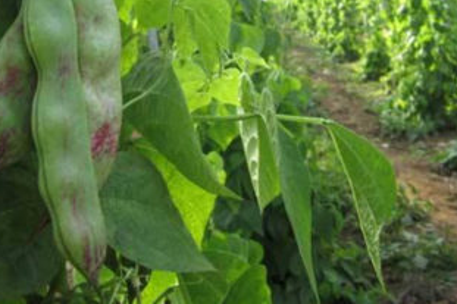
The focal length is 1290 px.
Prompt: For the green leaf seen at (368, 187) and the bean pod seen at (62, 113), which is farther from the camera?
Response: The green leaf.

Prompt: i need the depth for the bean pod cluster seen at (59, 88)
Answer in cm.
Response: 49.5 cm.

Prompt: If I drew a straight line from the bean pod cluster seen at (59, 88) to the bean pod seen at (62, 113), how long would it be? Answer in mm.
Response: 10 mm.

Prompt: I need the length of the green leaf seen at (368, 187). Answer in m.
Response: 0.085 m.

